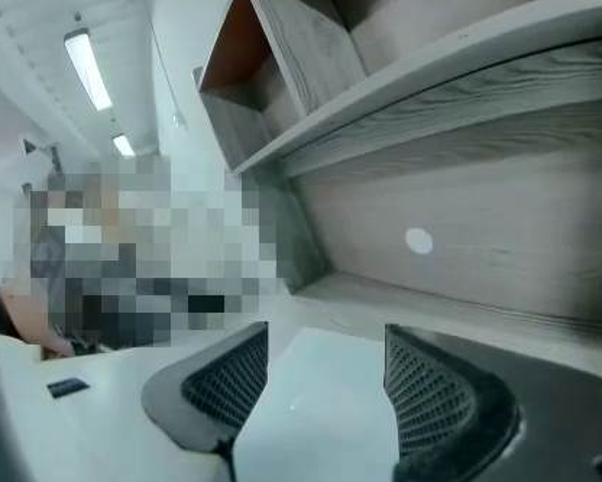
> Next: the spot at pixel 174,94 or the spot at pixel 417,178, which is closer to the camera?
The spot at pixel 417,178 is closest.
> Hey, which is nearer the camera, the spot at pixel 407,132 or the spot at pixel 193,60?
I'd say the spot at pixel 407,132.
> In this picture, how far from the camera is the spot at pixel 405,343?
That's 3.6 inches.
